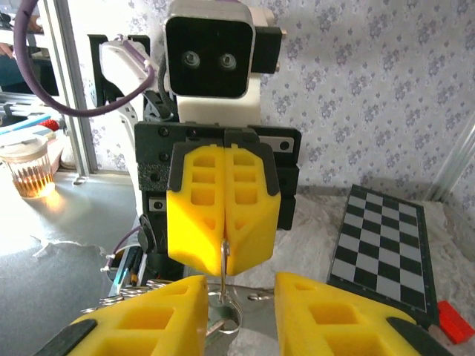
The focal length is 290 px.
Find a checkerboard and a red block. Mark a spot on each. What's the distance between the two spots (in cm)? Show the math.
Checkerboard: at (381, 259), depth ≈ 56.7 cm
Red block: at (454, 326), depth ≈ 47.5 cm
Difference across the image ≈ 11.4 cm
Depth difference = 56.7 − 47.5 = 9.2 cm
Distance = √(difference across the image² + depth difference²) = √(11.4² + 9.2²) = 14.6 cm
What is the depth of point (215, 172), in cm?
13.6
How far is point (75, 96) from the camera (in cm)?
65.9
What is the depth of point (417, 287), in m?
0.517
